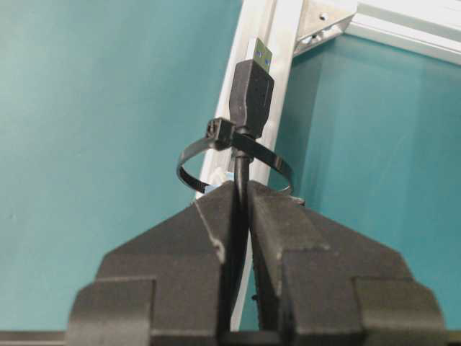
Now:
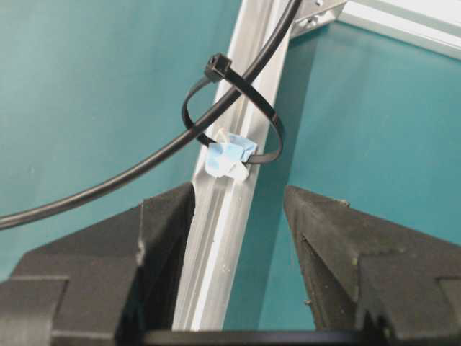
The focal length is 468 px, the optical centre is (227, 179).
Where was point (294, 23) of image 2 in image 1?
[297, 41]
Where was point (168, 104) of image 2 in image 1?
[164, 133]
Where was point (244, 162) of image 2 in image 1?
moved
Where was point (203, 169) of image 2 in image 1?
hidden
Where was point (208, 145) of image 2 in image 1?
moved
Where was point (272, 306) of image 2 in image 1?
out of view
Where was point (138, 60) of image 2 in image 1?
[132, 86]
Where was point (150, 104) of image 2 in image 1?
[145, 133]
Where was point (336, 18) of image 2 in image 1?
[343, 31]
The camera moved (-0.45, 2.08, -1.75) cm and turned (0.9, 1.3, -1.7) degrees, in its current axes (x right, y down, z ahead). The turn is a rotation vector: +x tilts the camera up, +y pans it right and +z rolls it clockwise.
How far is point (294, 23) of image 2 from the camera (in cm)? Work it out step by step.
Same point in image 1: (297, 41)
Lens distortion: small
With the camera's turn undone = (297, 41) rotated by (-0.9, -1.3, 1.7) degrees = (290, 51)
Parallax in y = 51 - 23 = 28 px
Pixels from centre = 51 - 179 = -128 px
Depth = (focal length * move down - pixels from centre * move ahead) / parallax = (468 * 2.08 - (-128) * (-1.75)) / 28 = (973.44 - 224) / 28 = 749.44 / 28 = 26.8 cm
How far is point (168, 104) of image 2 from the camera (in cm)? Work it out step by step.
Same point in image 1: (164, 133)
Lens distortion: small
With the camera's turn undone = (164, 133) rotated by (-0.9, -1.3, 1.7) degrees = (155, 138)
Parallax in y = 138 - 104 = 34 px
Pixels from centre = 138 - 179 = -41 px
Depth = (focal length * move down - pixels from centre * move ahead) / parallax = (468 * 2.08 - (-41) * (-1.75)) / 34 = (973.44 - 71.75) / 34 = 901.69 / 34 = 26.5 cm
